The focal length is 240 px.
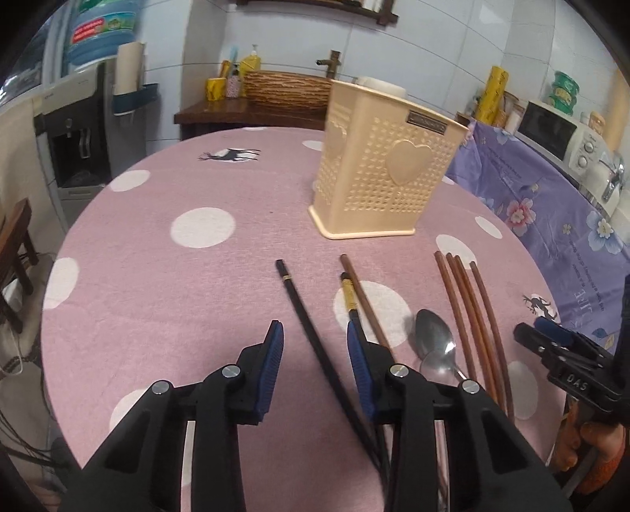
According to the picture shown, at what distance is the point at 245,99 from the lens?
31.84 inches

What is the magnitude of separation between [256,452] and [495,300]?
298 millimetres

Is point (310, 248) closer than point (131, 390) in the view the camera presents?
No

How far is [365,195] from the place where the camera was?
0.751ft

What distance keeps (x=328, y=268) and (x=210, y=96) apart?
3.337 ft

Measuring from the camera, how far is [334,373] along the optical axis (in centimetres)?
15.2

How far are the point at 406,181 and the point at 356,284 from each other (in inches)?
4.61

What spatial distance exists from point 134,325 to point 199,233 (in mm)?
113

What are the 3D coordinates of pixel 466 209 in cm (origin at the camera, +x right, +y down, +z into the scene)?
(30.6, -11.2, 41.3)

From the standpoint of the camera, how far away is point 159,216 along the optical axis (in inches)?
9.02

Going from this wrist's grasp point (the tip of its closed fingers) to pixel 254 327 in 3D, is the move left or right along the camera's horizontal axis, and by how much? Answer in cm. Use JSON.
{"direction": "left", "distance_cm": 4.4}

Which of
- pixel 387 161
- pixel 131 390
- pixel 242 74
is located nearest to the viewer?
pixel 131 390

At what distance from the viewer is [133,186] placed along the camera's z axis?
0.862ft

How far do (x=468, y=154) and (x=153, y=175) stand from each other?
100.4 centimetres

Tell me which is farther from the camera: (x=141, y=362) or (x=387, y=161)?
(x=387, y=161)

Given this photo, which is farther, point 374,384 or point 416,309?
point 416,309

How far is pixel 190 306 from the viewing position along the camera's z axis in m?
0.166

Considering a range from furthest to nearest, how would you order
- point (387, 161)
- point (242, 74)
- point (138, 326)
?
1. point (242, 74)
2. point (387, 161)
3. point (138, 326)

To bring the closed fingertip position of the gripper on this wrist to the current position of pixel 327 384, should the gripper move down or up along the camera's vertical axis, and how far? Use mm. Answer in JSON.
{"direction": "down", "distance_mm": 46}

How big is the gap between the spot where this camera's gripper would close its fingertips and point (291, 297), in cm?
6.3

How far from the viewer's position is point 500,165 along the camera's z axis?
0.741 metres

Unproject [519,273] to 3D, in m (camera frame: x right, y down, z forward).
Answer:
(0.340, 0.016, 0.298)

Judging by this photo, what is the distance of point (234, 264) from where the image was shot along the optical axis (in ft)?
0.670

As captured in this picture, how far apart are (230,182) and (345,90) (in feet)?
0.665

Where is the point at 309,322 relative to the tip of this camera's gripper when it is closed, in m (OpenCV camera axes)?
(-0.004, 0.009, 0.046)

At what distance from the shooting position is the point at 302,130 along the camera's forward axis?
53.8cm

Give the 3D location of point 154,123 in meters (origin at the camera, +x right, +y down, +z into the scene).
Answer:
(-0.611, -0.531, 0.644)
